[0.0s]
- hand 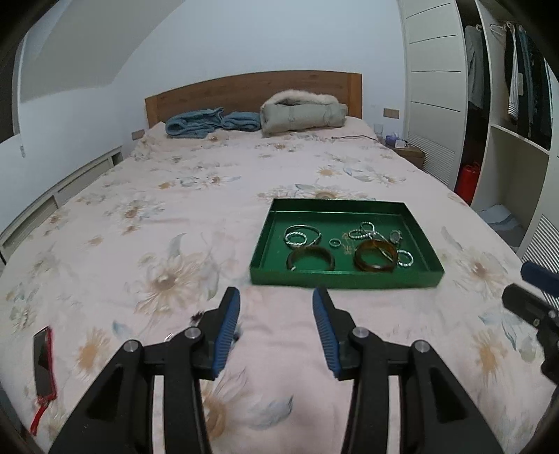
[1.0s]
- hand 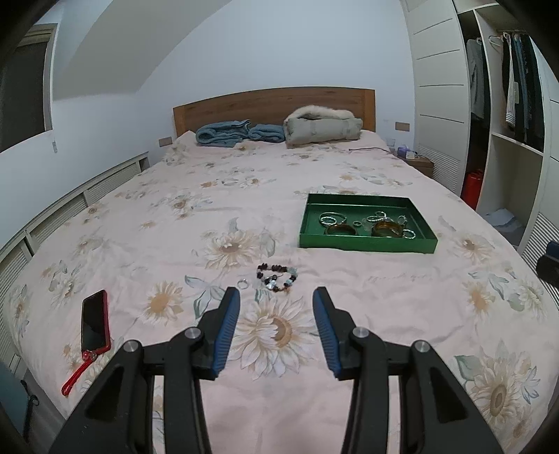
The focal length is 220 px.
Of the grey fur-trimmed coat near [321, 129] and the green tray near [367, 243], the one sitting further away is the grey fur-trimmed coat.
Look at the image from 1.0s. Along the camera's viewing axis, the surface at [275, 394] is 19.7 cm out.
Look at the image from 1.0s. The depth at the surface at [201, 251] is 43.8 cm.
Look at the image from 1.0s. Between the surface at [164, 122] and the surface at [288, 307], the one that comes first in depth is the surface at [288, 307].
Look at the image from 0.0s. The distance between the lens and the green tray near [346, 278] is 27.7 cm.
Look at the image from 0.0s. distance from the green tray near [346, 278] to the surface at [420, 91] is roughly 188.1 cm
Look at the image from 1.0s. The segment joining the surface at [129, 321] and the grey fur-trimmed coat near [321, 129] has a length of 140.9 cm.
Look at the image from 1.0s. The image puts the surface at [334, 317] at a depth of 8.9 cm.
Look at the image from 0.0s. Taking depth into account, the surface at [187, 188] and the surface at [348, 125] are 109.9 cm apart.
